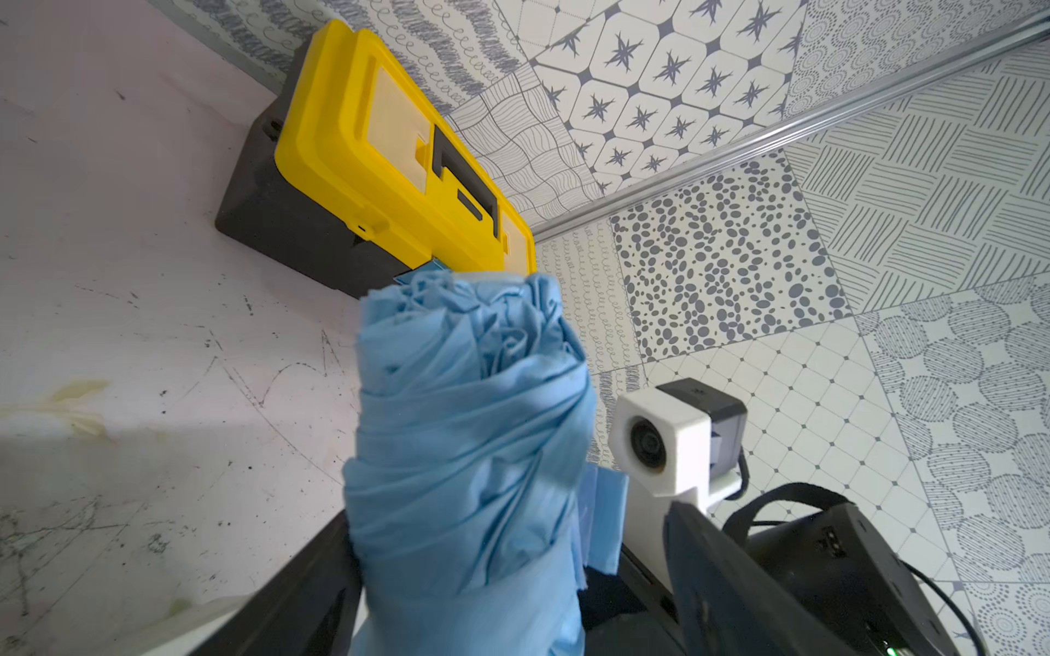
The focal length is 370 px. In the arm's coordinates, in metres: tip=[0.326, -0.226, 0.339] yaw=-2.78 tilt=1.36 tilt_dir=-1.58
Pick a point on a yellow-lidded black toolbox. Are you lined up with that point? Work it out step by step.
Yellow-lidded black toolbox: at (362, 194)
Spot straight below the gripper: (68, 589)
Gap right in the image ≈ -0.006 m, ignoring height (the point only appears right of the landing spot because of the viewpoint)
Gap up in the image ≈ 0.245 m
Image right, in the arm's axes = (cos(yaw), sin(yaw)) = (cos(-2.78), sin(-2.78)) = (-0.935, -0.354)
Image up, in the arm's axes = (-sin(yaw), cos(yaw)) = (0.354, -0.935)
Move = gap right × image right + gap up × image up = -0.006 × (-0.935, -0.354) + 0.245 × (0.354, -0.935) = (0.092, -0.227) m
Goal = tip + move = (0.326, -0.226) + (0.092, -0.227) = (0.418, -0.453) m
Length of the move = √(0.092² + (-0.227)²) = 0.245 m
Lined up (within 0.02 m)? 0.245 ≥ 0.02, so no
